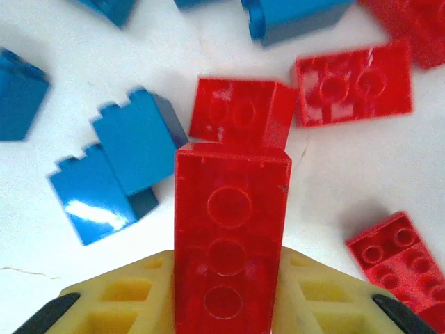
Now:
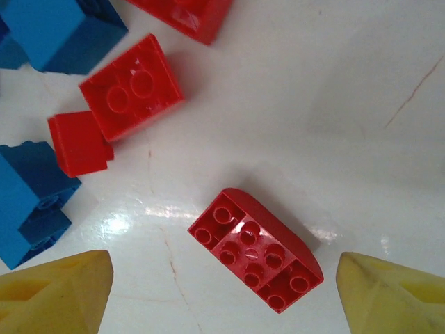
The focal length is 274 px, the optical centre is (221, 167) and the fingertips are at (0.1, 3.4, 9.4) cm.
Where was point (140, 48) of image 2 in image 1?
[387, 50]
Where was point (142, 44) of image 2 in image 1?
[393, 47]
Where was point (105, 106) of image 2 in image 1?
[314, 91]
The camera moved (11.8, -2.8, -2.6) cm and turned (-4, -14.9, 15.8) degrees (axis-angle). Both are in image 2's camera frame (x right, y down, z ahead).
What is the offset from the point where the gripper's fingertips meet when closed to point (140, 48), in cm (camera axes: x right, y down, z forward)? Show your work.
Match in image 1: (387, 50)
Lens distortion: small
Corrected for the turn = (387, 50) rotated by (4, 14.9, -15.8) degrees = (459, -65)
Parallax in x = 459 − 140 = 319 px
Pixels from centre = 459 − 221 = 238 px
Depth = (focal length × move right − pixels from centre × move ahead) / parallax = (274 × 11.8 − 238 × (-2.6)) / 319 = (3233.2 − (-618.8)) / 319 = 3852 / 319 = 12.1 cm
Right of the camera = (x − centre x) × depth / focal length = (140 − 221) × 12.1 / 274 = -3.6 cm
Down from the camera = (y − centre y) × depth / focal length = (48 − 167) × 12.1 / 274 = -5.3 cm
Offset = (right, down, depth) − fingertips = (-3.6, -5.3, 12.1) − (0.1, 3.4, 9.4) = (-3.7, -8.7, 2.7) cm
Between the fingers? no
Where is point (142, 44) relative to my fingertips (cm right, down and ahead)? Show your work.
Match in image 1: (393, 47)
Lens distortion: small
Corrected for the turn = (393, 47) rotated by (4, 14.9, -15.8) degrees = (467, -73)
Parallax in x = 467 − 142 = 325 px
Pixels from centre = 467 − 221 = 246 px
Depth = (focal length × move right − pixels from centre × move ahead) / parallax = (274 × 11.8 − 246 × (-2.6)) / 325 = (3233.2 − (-639.6)) / 325 = 3872.8 / 325 = 11.9 cm
Right of the camera = (x − centre x) × depth / focal length = (142 − 221) × 11.9 / 274 = -3.4 cm
Down from the camera = (y − centre y) × depth / focal length = (44 − 167) × 11.9 / 274 = -5.3 cm
Offset = (right, down, depth) − fingertips = (-3.4, -5.3, 11.9) − (0.1, 3.4, 9.4) = (-3.5, -8.7, 2.5) cm
Between the fingers? no
